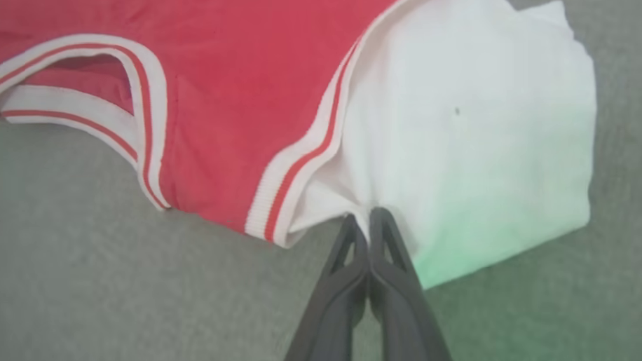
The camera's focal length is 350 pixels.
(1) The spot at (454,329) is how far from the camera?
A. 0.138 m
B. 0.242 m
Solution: A. 0.138 m
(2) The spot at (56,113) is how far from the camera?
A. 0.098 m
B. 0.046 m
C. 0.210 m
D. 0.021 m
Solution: C. 0.210 m
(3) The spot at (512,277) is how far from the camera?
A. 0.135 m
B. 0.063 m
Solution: A. 0.135 m
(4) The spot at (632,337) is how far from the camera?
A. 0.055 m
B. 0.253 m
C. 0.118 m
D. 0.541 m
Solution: C. 0.118 m
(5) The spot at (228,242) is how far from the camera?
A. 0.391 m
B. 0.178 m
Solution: B. 0.178 m
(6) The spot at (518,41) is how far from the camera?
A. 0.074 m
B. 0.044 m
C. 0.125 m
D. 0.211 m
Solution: C. 0.125 m
